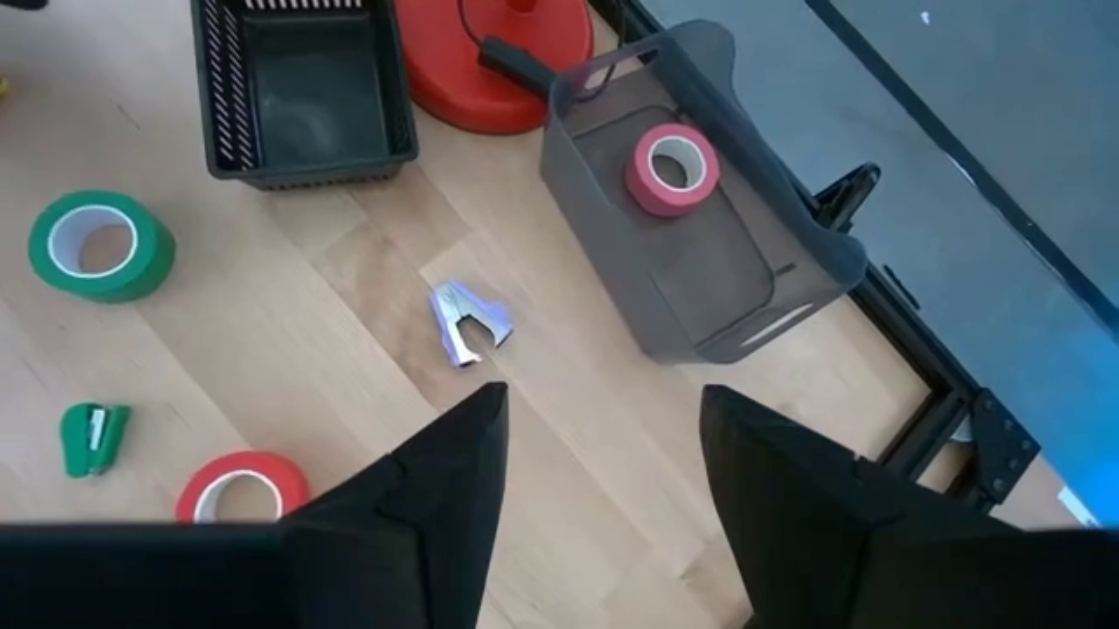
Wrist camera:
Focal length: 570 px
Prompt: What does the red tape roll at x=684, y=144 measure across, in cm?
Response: It measures about 6.6 centimeters.

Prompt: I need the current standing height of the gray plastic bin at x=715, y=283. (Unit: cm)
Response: I'd say 8.4 centimeters.

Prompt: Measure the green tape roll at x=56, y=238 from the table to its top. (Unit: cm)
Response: I'd say 2.7 centimeters.

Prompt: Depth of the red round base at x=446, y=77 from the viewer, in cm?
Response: It's 37.6 centimeters away.

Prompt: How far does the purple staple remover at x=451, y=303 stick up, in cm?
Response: It stands 2.1 centimeters high.

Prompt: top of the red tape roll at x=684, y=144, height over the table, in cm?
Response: Its top is 3.1 centimeters up.

